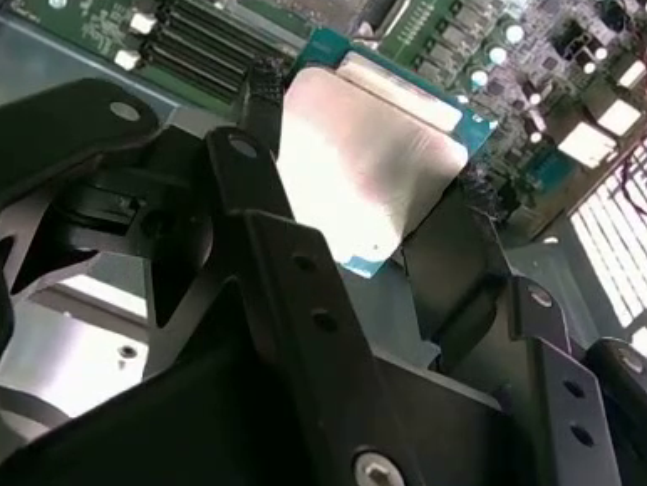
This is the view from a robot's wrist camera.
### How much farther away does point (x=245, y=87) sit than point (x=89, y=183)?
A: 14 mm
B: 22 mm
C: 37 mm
C

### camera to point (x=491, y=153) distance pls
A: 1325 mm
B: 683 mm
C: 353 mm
C

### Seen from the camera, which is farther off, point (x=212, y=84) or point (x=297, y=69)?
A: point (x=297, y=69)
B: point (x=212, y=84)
B

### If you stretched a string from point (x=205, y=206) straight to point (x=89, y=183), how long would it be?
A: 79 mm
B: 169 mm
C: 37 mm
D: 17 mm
D

